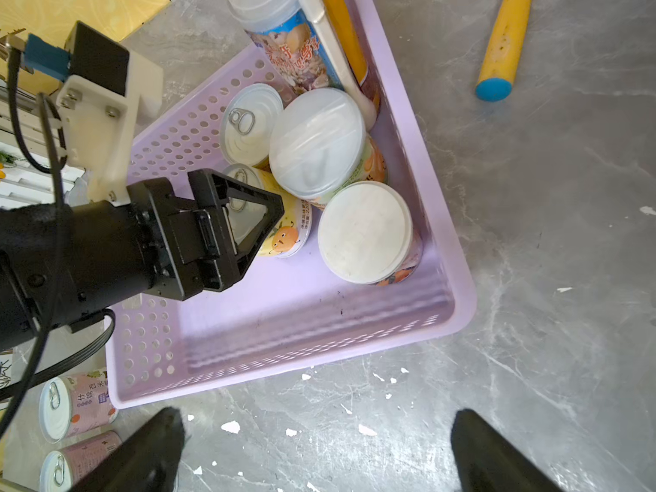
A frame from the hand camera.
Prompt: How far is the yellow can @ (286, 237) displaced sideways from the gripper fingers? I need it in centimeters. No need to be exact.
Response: Left 2 cm.

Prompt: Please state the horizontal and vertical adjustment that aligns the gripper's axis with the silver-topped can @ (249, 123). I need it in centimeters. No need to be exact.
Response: Left 6 cm; up 7 cm.

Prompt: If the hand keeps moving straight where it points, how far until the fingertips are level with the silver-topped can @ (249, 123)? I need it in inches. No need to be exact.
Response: 9 in.

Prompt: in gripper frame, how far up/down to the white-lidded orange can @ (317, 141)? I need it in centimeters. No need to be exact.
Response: Up 6 cm.

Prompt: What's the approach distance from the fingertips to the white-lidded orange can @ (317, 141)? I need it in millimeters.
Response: 160 mm.

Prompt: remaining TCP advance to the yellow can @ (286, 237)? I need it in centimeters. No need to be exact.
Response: 18 cm.

